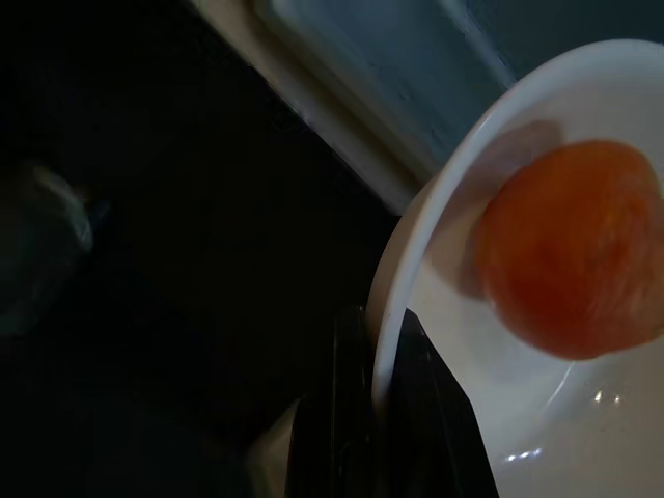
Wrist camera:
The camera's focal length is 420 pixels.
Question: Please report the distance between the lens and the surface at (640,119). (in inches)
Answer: About 4.3 inches.

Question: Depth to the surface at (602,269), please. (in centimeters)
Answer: About 10.3 centimeters.

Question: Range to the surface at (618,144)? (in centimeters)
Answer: About 11.6 centimeters.

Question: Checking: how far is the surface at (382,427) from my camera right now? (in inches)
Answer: About 3.0 inches.

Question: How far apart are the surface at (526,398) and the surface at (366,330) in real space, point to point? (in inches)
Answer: About 4.0 inches.

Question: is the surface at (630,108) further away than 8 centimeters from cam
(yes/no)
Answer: Yes.

